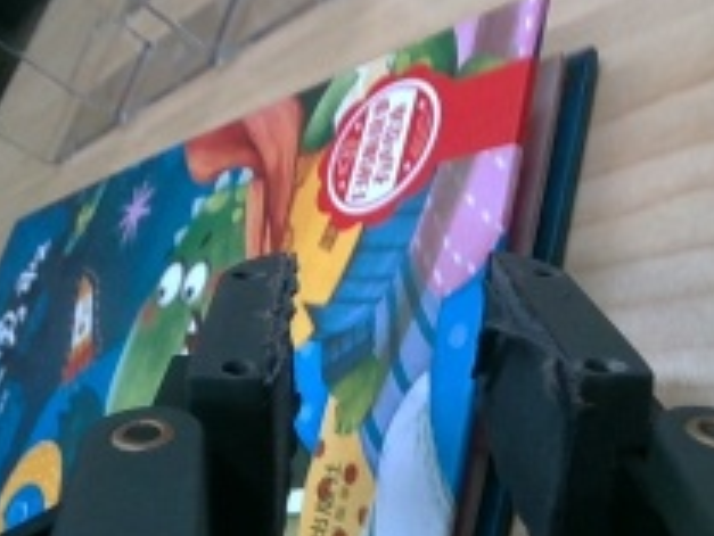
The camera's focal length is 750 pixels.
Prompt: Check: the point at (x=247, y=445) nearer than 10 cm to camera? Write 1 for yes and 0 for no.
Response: 1

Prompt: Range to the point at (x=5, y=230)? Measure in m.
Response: I'd say 0.410 m.

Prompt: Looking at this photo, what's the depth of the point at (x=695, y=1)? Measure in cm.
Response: Approximately 13.9 cm.

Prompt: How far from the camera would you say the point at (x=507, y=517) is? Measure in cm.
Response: 9.3 cm, roughly.

